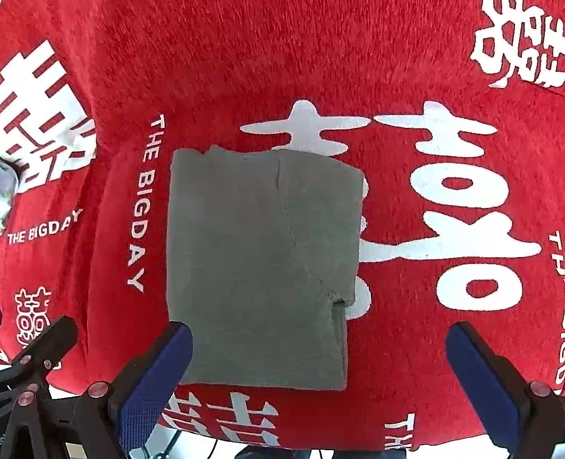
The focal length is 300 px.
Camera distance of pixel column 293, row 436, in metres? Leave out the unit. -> 0.33
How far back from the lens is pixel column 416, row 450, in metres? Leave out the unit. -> 0.32
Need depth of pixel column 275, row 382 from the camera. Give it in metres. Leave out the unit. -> 0.29
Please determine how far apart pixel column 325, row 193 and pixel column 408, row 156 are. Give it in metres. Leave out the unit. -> 0.14
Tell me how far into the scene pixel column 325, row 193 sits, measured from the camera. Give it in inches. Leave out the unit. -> 13
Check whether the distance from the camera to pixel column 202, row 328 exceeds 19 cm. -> Yes.
